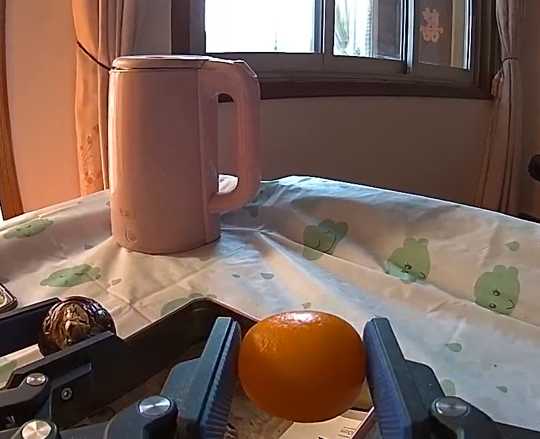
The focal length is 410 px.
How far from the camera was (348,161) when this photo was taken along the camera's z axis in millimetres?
1565

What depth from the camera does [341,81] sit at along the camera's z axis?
1418 mm

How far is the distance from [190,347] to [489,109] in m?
2.297

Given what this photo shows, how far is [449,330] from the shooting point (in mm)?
299

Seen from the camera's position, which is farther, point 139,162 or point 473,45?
point 473,45

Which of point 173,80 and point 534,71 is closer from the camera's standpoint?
point 173,80

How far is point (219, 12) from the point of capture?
1201 millimetres

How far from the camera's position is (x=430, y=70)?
5.877ft

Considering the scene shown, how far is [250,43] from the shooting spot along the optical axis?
1305 mm

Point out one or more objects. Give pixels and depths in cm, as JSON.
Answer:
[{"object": "orange", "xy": [302, 364], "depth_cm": 10.5}]

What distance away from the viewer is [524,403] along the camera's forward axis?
21.6 centimetres

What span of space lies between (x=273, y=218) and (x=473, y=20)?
207.8cm

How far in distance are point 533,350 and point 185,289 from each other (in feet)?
1.024

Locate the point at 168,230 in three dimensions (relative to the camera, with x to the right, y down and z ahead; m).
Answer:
(-0.113, 0.012, 0.440)

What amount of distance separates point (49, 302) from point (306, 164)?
4.385 ft

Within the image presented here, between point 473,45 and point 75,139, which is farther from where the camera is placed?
point 473,45

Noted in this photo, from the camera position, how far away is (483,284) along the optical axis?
33.1cm

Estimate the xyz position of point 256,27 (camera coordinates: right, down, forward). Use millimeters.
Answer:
(-54, -670, 1300)
